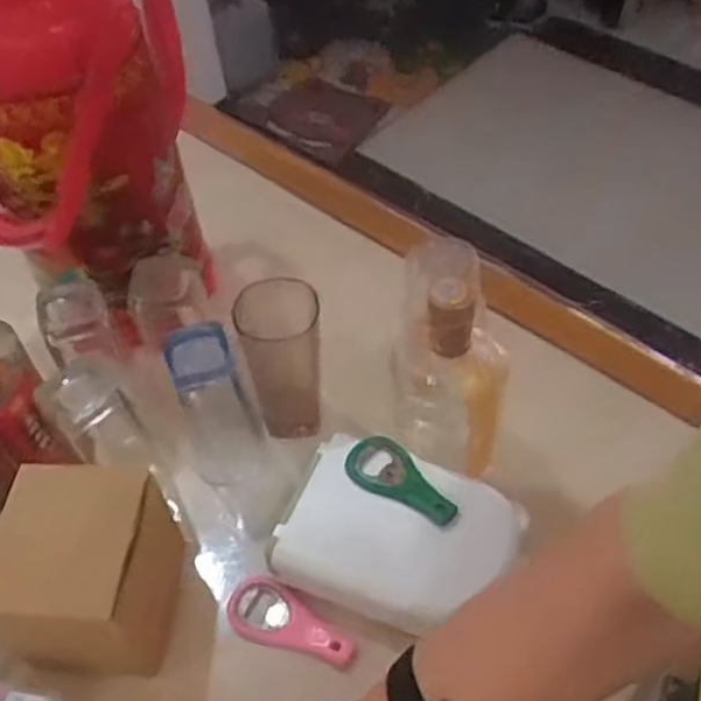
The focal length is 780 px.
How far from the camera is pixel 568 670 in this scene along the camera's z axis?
1.151ft

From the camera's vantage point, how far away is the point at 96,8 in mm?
555

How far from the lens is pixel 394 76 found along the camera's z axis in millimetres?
2410

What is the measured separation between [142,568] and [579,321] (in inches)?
18.37

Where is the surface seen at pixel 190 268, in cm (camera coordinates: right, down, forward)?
(-12.7, -6.5, 62.7)

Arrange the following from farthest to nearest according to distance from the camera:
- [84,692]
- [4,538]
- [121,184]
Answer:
[121,184] > [84,692] > [4,538]

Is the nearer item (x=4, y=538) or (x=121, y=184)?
(x=4, y=538)

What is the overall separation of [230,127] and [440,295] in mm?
490

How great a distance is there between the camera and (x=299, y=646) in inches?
21.94

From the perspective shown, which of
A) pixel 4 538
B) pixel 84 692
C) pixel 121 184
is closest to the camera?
pixel 4 538

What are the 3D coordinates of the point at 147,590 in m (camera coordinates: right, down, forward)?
(-0.130, 0.154, 0.498)

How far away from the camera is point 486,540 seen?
56.0cm

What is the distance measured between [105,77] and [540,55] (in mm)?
2254

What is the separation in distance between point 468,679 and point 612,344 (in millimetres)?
439

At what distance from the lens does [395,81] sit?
2392 mm

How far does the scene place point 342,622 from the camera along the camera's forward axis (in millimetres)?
561

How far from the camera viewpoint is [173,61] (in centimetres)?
64.6

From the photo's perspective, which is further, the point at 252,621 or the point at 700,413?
the point at 700,413

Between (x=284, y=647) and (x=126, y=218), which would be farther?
(x=126, y=218)

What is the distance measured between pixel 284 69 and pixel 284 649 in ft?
6.95

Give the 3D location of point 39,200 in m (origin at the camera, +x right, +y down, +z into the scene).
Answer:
(-0.239, -0.115, 0.610)

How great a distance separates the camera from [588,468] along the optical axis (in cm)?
64.4

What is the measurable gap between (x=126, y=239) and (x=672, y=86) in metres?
2.24
